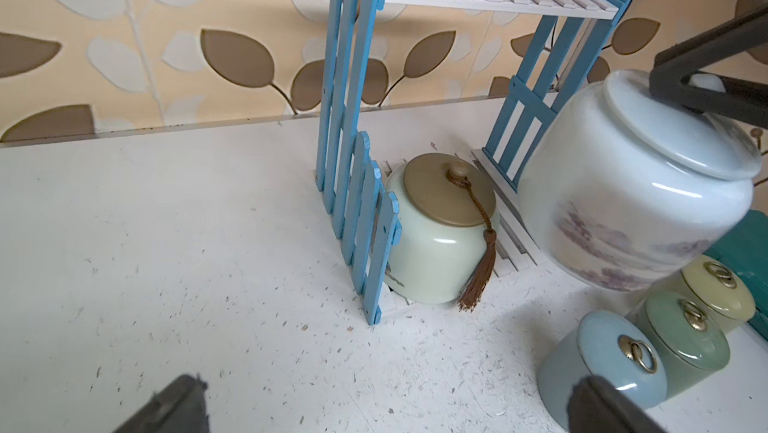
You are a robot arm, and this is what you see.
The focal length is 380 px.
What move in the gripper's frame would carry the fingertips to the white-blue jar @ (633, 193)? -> right by 145mm / down by 23mm / forward by 138mm
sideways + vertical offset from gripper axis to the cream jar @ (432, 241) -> right by 37mm / down by 120mm
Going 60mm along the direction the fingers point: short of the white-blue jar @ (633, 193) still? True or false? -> true
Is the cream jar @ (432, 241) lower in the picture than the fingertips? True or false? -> false
